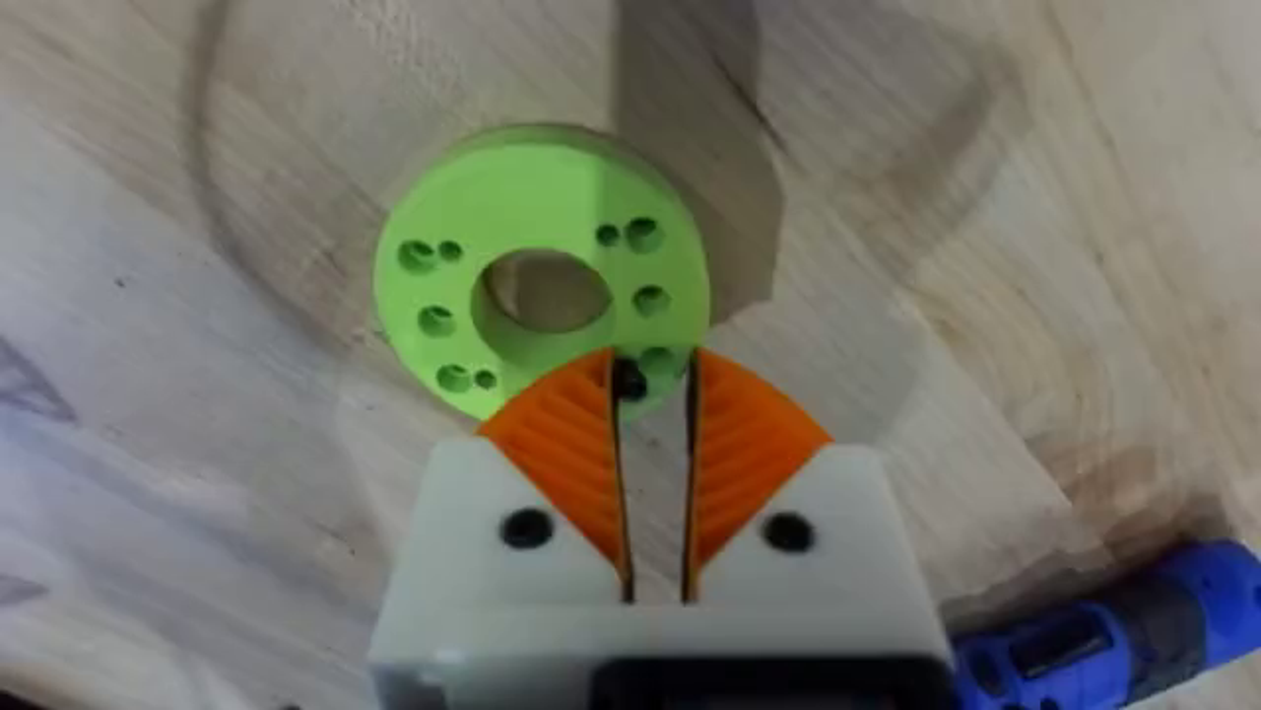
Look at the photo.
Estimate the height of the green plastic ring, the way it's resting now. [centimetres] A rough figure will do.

3 centimeters.

